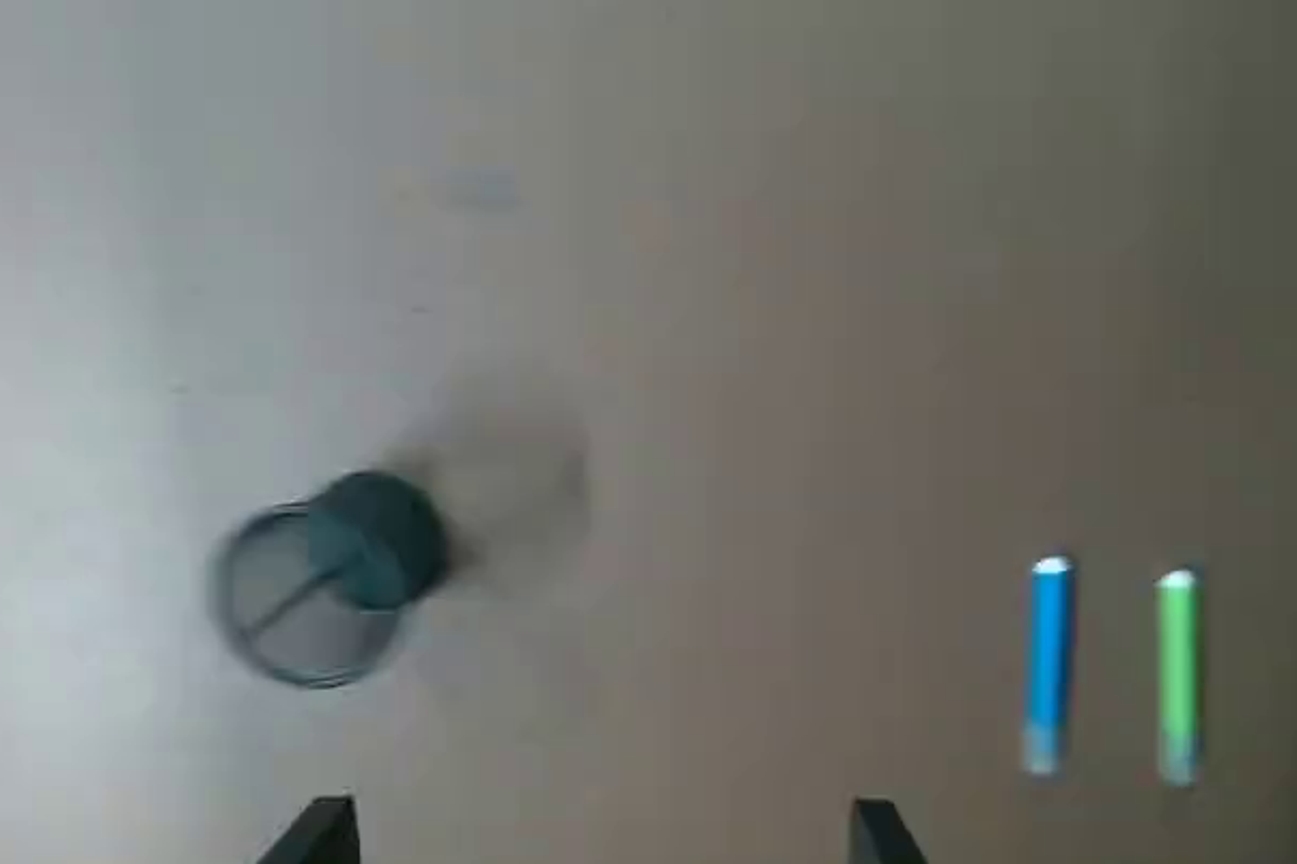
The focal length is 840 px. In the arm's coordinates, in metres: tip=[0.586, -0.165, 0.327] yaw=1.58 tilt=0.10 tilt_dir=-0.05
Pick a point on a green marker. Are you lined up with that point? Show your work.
Green marker: pixel (1177, 587)
Where the gripper would land: (645, 488)
Error right in the image: about 0.306 m
Error up in the image: about -0.062 m
Image right, in the arm's axes = (cos(yaw), sin(yaw)) = (cos(1.58), sin(1.58)) = (-0.009, 1.000)
Image up, in the arm's axes = (-sin(yaw), cos(yaw)) = (-1.000, -0.009)
Move = error right * image right + error up * image up = 0.306 * (-0.009, 1.000) + (-0.062) * (-1.000, -0.009) = (0.059, 0.307) m
Goal = tip + move = (0.586, -0.165) + (0.059, 0.307) = (0.645, 0.142) m
Distance to move = sqrt(0.059^2 + 0.307^2) = 0.313 m
Lined up (within 0.02 m)? 0.313 >= 0.02, so no
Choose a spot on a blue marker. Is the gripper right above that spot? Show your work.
Blue marker: pixel (1052, 576)
Where the gripper would land: (645, 488)
Error right in the image: about 0.233 m
Error up in the image: about -0.054 m
Image right, in the arm's axes = (cos(yaw), sin(yaw)) = (cos(1.58), sin(1.58)) = (-0.009, 1.000)
Image up, in the arm's axes = (-sin(yaw), cos(yaw)) = (-1.000, -0.009)
Move = error right * image right + error up * image up = 0.233 * (-0.009, 1.000) + (-0.054) * (-1.000, -0.009) = (0.052, 0.233) m
Goal = tip + move = (0.586, -0.165) + (0.052, 0.233) = (0.638, 0.068) m
Distance to move = sqrt(0.052^2 + 0.233^2) = 0.239 m
Lined up (within 0.02 m)? 0.239 >= 0.02, so no
